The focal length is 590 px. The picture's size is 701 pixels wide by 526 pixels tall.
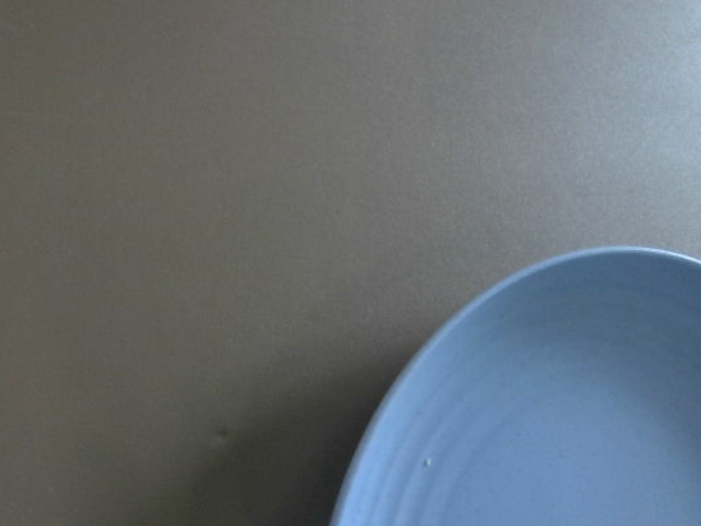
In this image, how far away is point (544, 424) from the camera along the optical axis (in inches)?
7.41

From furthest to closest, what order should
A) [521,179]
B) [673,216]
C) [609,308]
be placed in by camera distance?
[673,216], [521,179], [609,308]

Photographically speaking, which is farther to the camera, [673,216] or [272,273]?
[673,216]

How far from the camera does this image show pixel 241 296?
0.577ft

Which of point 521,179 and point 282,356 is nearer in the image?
point 282,356

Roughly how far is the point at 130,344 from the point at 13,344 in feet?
0.096

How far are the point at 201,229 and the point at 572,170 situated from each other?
14.0cm

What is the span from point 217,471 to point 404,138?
12.2 cm

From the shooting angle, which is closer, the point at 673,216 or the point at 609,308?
the point at 609,308

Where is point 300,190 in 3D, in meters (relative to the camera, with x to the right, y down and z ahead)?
(-0.016, -0.023, 0.188)

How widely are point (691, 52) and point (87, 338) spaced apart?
0.265 metres

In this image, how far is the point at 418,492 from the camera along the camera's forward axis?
16.7cm

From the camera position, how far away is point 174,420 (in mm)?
164

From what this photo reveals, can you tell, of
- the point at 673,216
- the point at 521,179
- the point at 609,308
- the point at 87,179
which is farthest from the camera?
the point at 673,216

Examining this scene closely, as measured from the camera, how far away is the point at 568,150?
228mm

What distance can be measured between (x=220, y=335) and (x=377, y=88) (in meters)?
0.099

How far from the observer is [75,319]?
159mm

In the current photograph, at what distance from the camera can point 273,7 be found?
0.640 ft

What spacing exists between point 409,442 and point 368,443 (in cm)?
1.4

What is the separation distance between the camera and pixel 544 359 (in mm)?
189

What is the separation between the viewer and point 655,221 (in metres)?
0.236

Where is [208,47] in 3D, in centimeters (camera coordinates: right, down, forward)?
(-4.5, -6.8, 18.5)

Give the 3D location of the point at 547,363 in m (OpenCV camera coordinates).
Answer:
(0.062, 0.032, 0.189)
